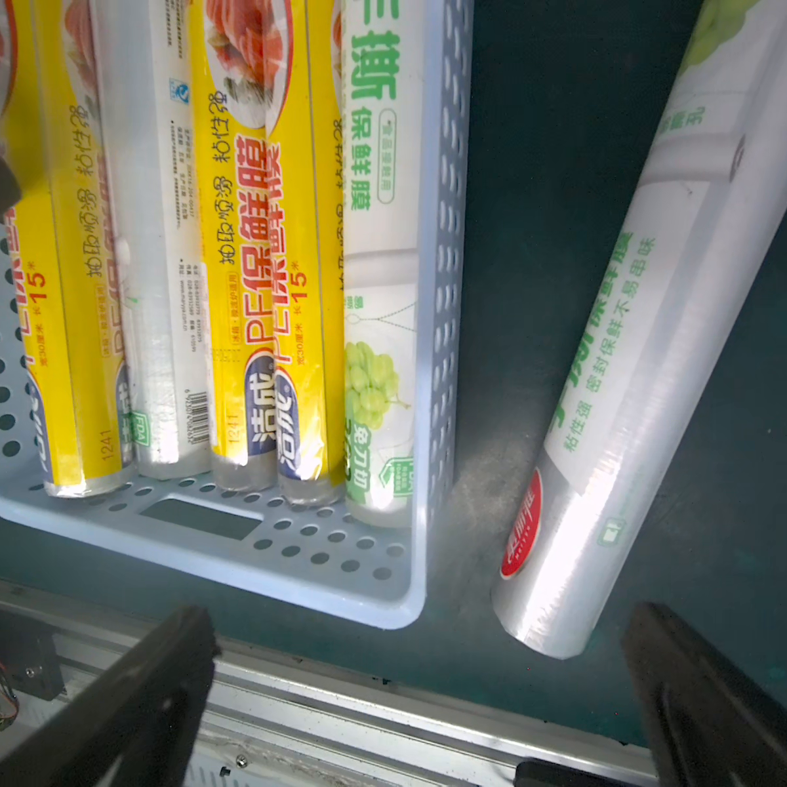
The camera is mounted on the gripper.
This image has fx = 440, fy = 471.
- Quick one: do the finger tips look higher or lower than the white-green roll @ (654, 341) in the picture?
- Lower.
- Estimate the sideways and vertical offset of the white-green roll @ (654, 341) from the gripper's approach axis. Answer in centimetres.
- Right by 8.4 centimetres and up by 3.1 centimetres.
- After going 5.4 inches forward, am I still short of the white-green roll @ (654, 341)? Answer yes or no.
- No.
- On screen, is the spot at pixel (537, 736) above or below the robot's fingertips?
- Below.
